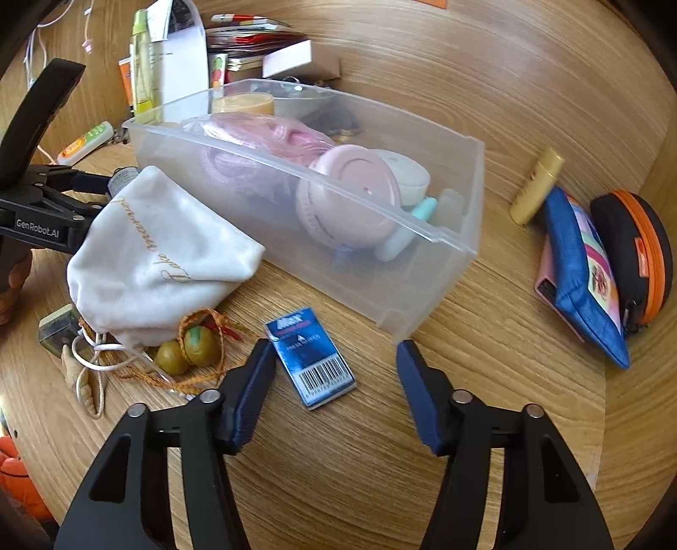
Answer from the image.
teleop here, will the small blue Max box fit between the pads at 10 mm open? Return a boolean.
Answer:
False
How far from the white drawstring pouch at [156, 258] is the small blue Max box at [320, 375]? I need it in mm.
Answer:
102
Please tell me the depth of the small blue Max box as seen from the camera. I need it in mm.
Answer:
116
